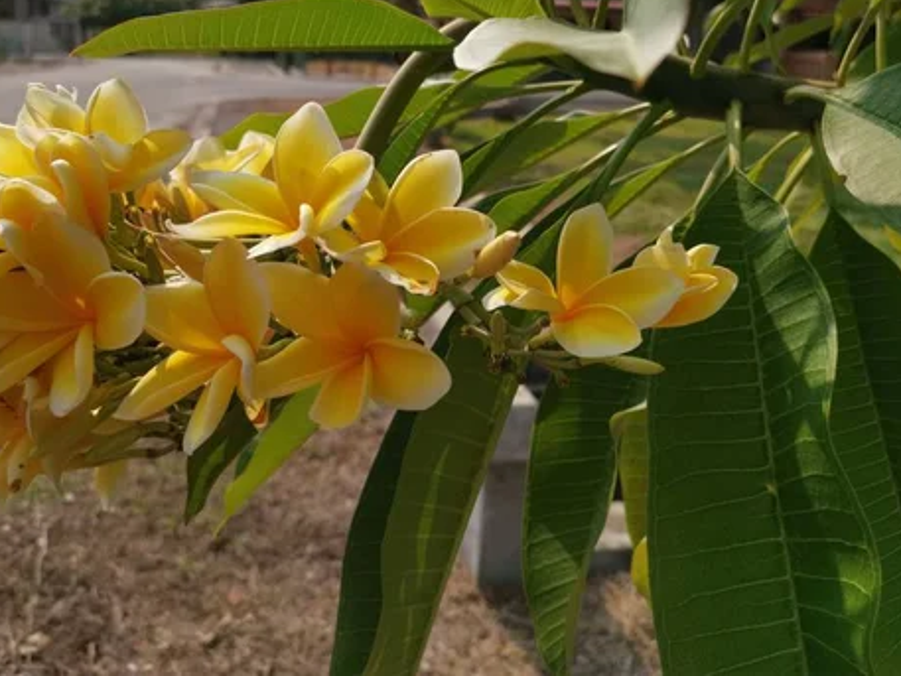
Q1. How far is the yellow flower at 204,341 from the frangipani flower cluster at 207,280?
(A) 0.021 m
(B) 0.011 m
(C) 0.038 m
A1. (A)

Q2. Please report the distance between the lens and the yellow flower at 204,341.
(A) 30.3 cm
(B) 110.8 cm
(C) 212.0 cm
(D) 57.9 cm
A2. (D)

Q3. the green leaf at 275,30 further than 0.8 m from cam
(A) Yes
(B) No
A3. (B)

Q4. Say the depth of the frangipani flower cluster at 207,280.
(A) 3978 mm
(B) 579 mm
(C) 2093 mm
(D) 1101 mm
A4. (B)

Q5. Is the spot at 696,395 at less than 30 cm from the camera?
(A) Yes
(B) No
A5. (B)

